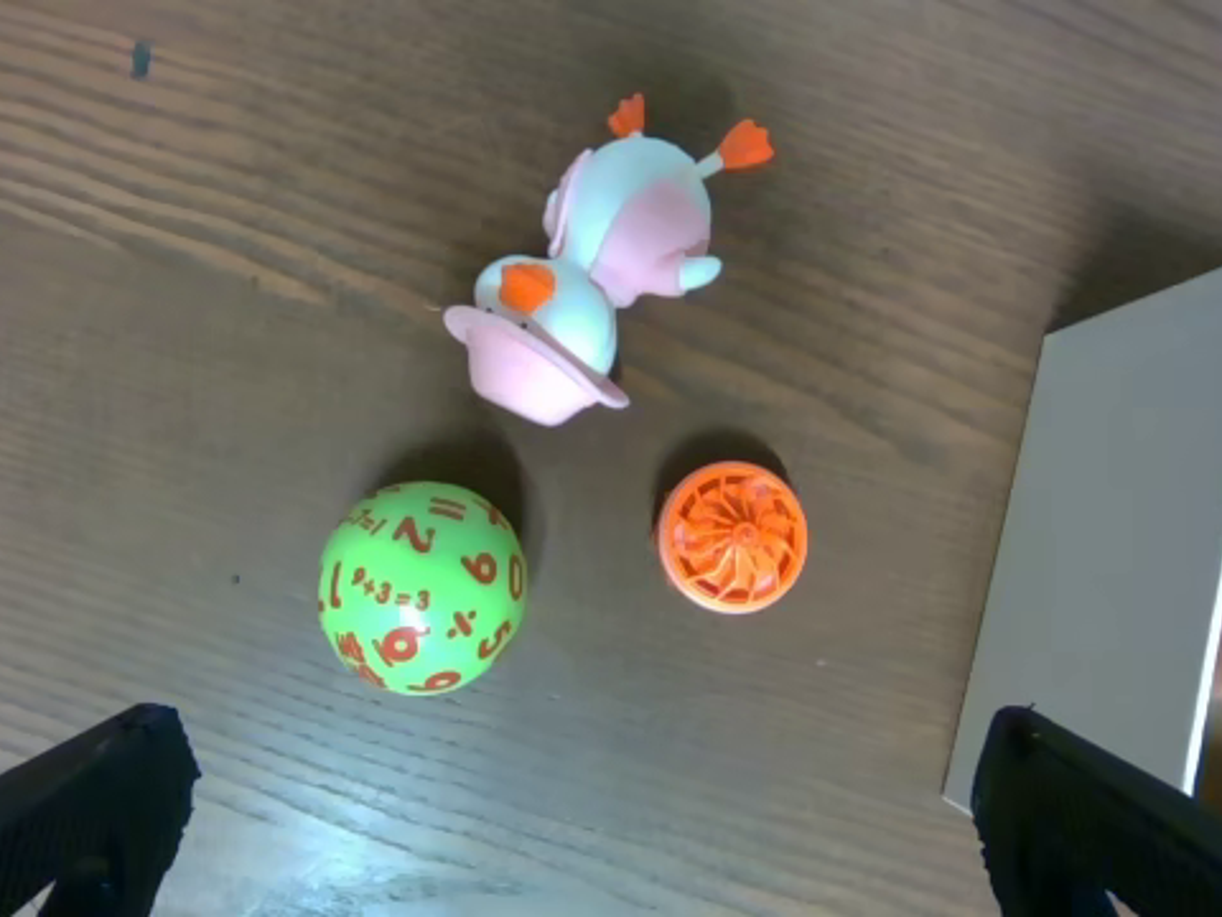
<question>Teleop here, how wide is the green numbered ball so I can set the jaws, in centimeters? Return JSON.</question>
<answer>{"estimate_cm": 6}</answer>
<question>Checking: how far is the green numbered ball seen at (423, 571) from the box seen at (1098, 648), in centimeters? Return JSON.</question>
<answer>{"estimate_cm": 20}</answer>
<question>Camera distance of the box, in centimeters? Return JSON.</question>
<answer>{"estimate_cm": 25}</answer>
